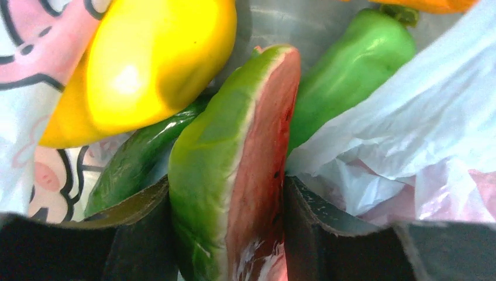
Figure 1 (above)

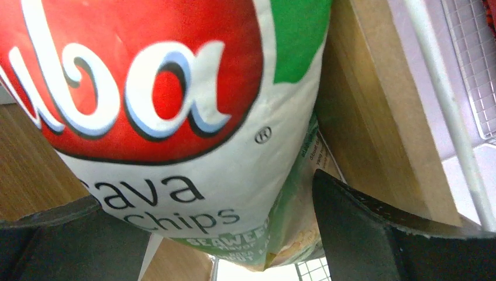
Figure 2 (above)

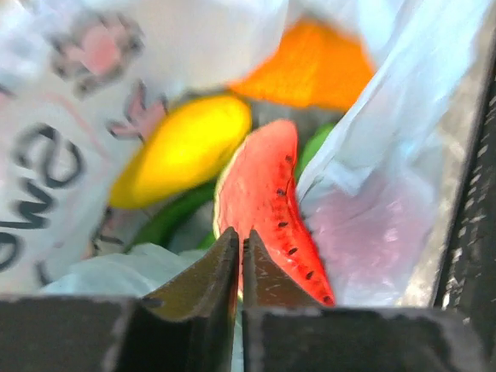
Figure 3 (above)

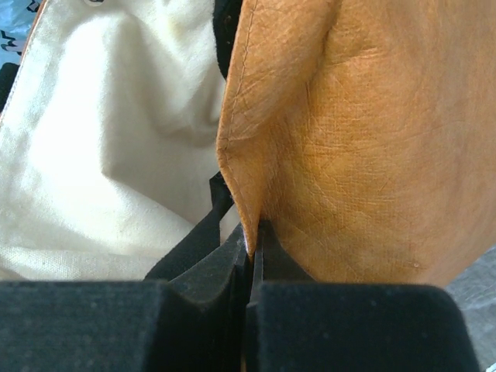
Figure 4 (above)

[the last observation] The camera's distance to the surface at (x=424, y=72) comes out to 12.5 centimetres.
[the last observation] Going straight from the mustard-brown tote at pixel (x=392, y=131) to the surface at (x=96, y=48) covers 20.5 centimetres.
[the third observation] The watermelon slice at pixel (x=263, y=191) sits 21.9 centimetres from the camera.
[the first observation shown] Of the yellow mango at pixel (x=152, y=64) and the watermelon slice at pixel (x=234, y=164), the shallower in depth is the watermelon slice.
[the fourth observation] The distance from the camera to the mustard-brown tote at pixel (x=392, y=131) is 12.7 centimetres.
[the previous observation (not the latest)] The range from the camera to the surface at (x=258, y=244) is 12.1 centimetres.
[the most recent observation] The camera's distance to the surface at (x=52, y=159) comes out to 21.3 centimetres.
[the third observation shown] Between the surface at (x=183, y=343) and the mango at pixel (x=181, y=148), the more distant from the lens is the mango at pixel (x=181, y=148).
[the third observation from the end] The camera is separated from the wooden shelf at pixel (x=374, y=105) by 7.8 centimetres.
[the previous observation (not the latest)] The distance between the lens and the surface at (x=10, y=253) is 17.7 centimetres.
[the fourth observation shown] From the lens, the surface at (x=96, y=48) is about 23.5 centimetres away.
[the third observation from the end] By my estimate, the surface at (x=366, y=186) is 12.3 centimetres from the camera.
